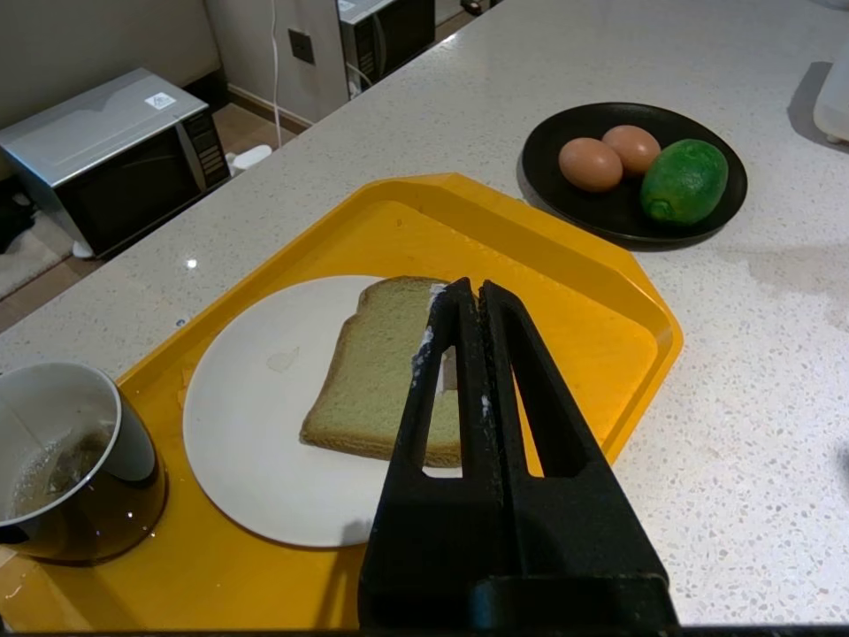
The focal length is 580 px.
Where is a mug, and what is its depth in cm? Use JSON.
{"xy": [42, 459], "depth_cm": 32.9}
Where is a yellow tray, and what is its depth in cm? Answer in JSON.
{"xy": [591, 292], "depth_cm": 45.8}
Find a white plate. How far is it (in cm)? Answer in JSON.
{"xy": [255, 416], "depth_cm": 38.5}
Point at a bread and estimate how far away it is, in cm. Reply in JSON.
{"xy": [378, 372], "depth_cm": 38.6}
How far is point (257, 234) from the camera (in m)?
0.508
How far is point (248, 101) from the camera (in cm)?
211.7
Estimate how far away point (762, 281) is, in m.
0.468
